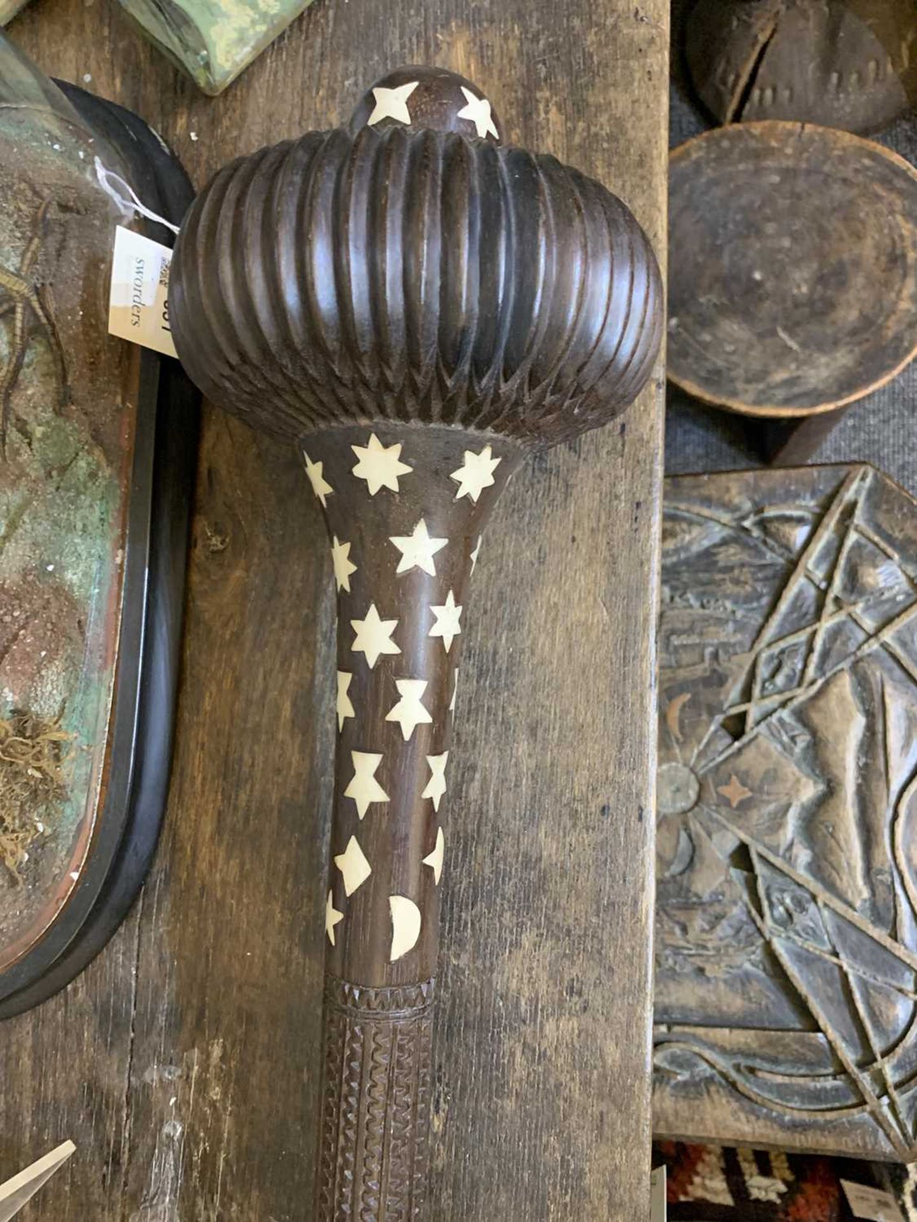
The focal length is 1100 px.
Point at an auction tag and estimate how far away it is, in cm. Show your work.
Location: (141, 291)
Edge pixels: (132, 230), (147, 347)
Size in the image = sqrt((147 - 132)**2 + (347 - 230)**2) = 118 px
Real size ~ 3.3 cm
Depth = focal length * real size / size in the image = 1100 * 3.3 / 118 = 30.8 cm
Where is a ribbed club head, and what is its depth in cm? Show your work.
Location: (416, 277)
Edge pixels: (174, 263), (658, 296)
Size in the image = sqrt((658 - 174)**2 + (296 - 263)**2) = 485 px
Real size ~ 10.5 cm
Depth = focal length * real size / size in the image = 1100 * 10.5 / 485 = 23.8 cm
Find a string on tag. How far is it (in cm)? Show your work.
Location: (126, 197)
Edge pixels: (95, 170), (176, 232)
Size in the image = sqrt((176 - 95)**2 + (232 - 170)**2) = 102 px
Real size ~ 2.9 cm
Depth = focal length * real size / size in the image = 1100 * 2.9 / 102 = 31.3 cm
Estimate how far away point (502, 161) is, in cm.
23.8
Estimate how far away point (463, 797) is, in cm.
32.0
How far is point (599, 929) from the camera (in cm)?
31.4
